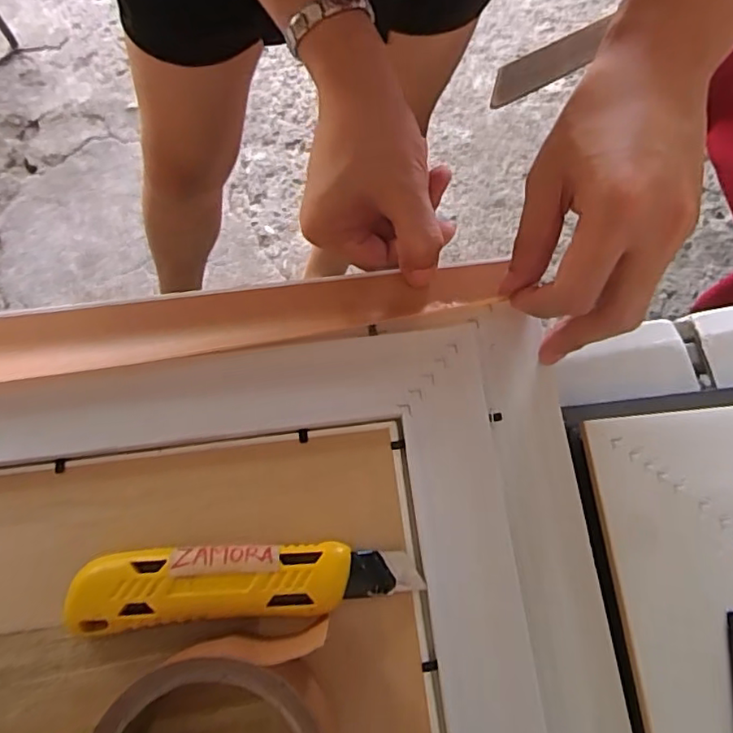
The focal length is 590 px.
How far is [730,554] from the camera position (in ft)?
0.92

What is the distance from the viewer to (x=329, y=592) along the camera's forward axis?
0.27 metres

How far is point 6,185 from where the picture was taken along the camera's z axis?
1.23 metres

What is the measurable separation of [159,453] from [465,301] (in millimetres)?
182

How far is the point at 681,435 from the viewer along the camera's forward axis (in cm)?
29.8

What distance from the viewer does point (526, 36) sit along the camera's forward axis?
133.2 cm

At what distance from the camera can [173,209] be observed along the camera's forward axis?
722 millimetres

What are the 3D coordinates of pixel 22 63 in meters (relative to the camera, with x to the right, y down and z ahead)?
(-0.755, -0.664, 1.293)

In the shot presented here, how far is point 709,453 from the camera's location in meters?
0.29

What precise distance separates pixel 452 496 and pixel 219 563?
11.5 centimetres

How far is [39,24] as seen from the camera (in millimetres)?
1332

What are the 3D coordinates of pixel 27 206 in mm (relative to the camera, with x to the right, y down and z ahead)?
(-697, -328, 1210)

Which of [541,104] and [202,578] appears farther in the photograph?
[541,104]

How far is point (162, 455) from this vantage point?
0.995 feet

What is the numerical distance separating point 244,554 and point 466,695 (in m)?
0.12

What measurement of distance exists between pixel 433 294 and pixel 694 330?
16.9 cm

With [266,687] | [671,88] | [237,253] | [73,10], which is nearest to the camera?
[266,687]

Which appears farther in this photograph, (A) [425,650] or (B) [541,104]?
(B) [541,104]

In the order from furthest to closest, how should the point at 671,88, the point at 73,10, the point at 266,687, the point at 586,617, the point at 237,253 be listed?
the point at 73,10 > the point at 237,253 > the point at 586,617 > the point at 671,88 > the point at 266,687

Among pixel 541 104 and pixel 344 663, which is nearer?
pixel 344 663

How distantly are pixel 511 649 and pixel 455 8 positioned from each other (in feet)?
1.77

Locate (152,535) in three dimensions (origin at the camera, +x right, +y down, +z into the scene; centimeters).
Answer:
(-10.4, 8.2, 28.7)

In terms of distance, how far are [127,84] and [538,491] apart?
1377 mm
